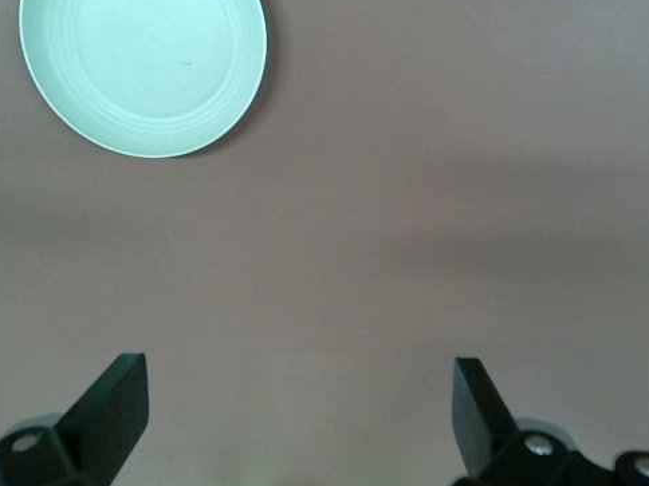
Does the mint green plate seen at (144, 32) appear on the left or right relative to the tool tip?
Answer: I'm going with left.
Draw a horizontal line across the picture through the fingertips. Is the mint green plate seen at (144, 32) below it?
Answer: No.
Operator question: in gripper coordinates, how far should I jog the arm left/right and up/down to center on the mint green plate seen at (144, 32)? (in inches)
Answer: Shift 6.8 in left and 6.3 in up.
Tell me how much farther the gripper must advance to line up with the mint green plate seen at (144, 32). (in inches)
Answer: About 13.9 in, forward only.
